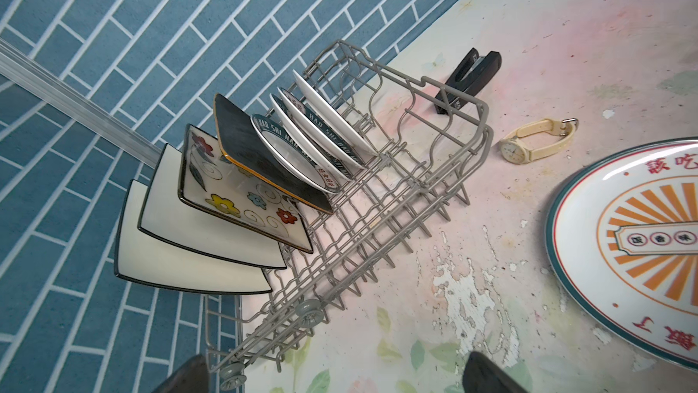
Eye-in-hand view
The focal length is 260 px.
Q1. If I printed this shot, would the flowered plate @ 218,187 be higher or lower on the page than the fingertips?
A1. The flowered plate @ 218,187 is higher in the shot.

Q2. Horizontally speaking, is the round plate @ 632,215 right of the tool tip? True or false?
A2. true

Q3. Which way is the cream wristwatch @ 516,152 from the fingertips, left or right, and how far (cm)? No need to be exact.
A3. For the cream wristwatch @ 516,152: 21 centimeters to the right.

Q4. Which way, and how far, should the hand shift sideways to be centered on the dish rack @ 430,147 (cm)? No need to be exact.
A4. 14 centimeters to the right.

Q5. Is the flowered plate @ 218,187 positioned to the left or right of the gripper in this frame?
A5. The flowered plate @ 218,187? left.

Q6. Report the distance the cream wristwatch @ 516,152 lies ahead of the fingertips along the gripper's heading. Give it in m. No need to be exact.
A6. About 0.24 meters.

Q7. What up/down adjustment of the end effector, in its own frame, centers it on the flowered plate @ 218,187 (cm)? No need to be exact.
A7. For the arm to point straight at the flowered plate @ 218,187, its up/down shift in gripper coordinates is 5 centimeters down.

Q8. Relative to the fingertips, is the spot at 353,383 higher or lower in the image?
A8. The spot at 353,383 is lower in the image.

